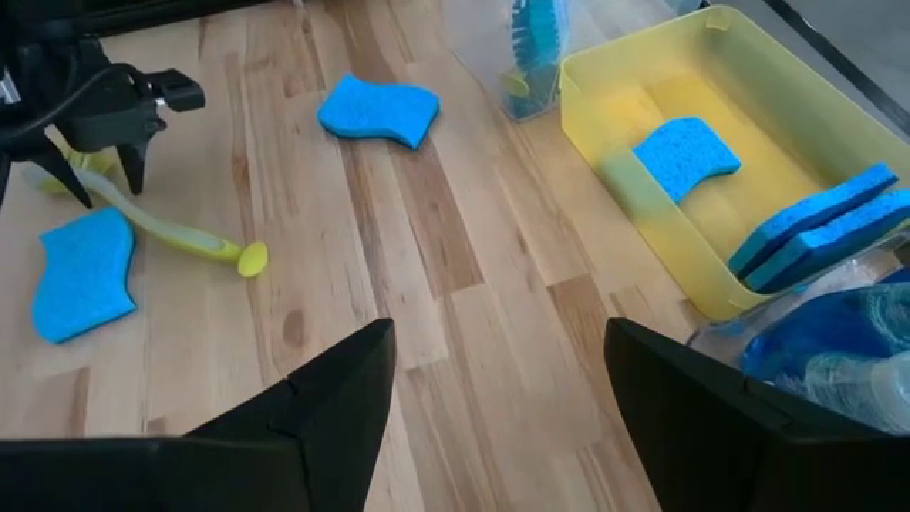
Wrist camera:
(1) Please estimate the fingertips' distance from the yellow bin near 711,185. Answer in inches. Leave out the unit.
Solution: 14.6
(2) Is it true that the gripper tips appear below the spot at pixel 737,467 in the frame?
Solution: no
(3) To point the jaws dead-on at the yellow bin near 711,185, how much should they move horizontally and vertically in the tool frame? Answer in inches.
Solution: 8.2 to the right / 1.1 down
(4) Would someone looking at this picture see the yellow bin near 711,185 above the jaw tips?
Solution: yes
